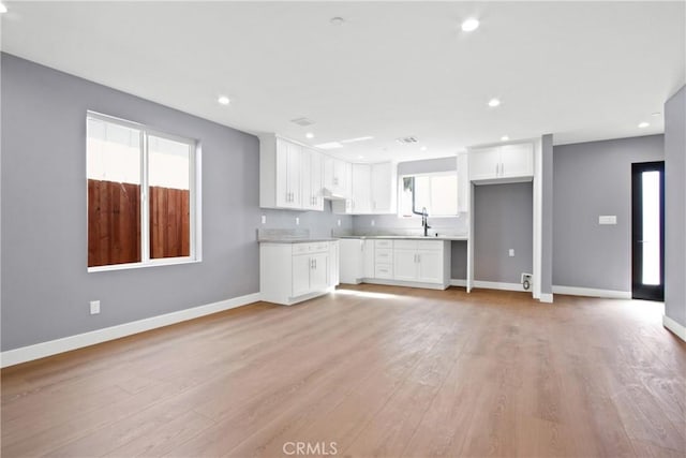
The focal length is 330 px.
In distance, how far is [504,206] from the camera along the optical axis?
586cm

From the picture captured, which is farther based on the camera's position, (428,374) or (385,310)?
(385,310)

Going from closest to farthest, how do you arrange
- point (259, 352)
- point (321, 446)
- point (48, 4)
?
1. point (321, 446)
2. point (48, 4)
3. point (259, 352)

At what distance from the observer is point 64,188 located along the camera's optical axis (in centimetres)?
290

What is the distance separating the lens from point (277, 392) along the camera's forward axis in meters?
2.17

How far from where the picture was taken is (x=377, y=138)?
5.04 m

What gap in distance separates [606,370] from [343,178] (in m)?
4.89

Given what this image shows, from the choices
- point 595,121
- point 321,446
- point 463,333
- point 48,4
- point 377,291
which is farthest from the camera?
point 377,291

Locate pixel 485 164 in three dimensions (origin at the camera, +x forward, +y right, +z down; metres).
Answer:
(5.44, 2.34, -1.06)

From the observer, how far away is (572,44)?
2432 millimetres

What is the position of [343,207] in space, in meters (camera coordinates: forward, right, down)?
(6.70, 0.01, -0.44)

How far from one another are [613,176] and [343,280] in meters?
4.80

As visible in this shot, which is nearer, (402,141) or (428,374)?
(428,374)

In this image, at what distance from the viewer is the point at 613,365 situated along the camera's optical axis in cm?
262

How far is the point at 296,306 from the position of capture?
4621 millimetres

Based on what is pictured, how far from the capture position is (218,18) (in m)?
2.16

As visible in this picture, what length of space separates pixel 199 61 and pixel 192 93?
738 mm

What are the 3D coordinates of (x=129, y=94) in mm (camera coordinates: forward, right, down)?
(3359, -2175, -1363)

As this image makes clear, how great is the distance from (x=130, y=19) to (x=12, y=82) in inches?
51.7

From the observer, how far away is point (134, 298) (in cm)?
339

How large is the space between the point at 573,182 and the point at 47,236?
6.86m

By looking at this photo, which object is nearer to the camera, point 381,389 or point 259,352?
point 381,389

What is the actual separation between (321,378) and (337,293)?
3184 millimetres
